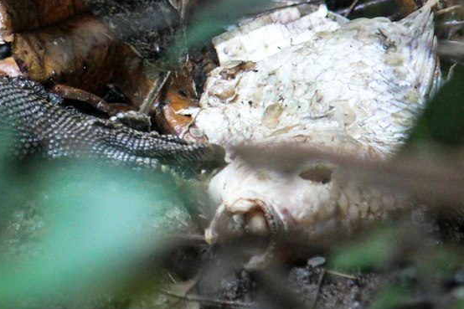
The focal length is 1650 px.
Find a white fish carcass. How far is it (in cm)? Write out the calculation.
Pixel: (311, 113)
Edges: (208, 236), (426, 5)
Span in the image = sqrt((426 - 208)^2 + (236 - 5)^2) = 318 px
Real span ≈ 15.0 cm
Depth = focal length * real span / span in the image = 1650 * 15.0 / 318 = 77.8 cm
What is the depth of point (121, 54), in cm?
94.4
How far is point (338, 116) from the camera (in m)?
0.763
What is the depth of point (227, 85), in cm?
84.4
